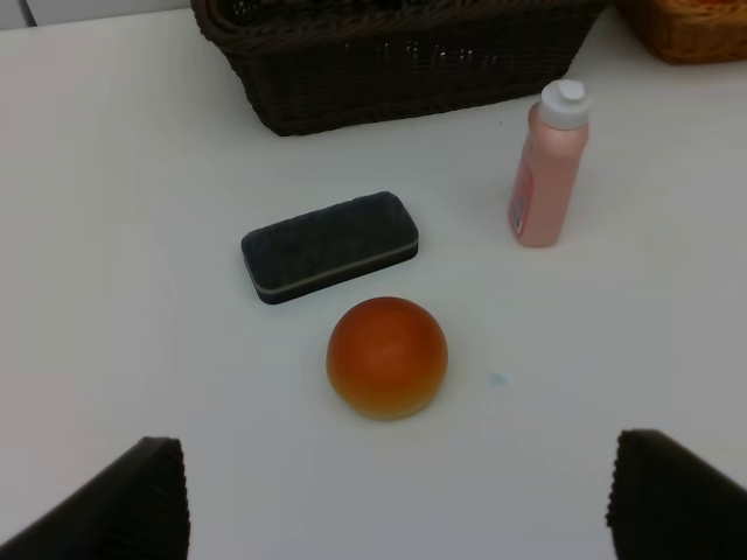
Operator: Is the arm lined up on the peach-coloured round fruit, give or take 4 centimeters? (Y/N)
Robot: N.
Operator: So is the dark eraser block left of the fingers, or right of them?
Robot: Left.
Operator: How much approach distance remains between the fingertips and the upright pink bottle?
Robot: 31.0 centimeters.
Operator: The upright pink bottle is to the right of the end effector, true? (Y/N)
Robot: Y.
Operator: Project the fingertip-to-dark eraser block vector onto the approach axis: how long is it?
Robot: 32.9 centimeters.
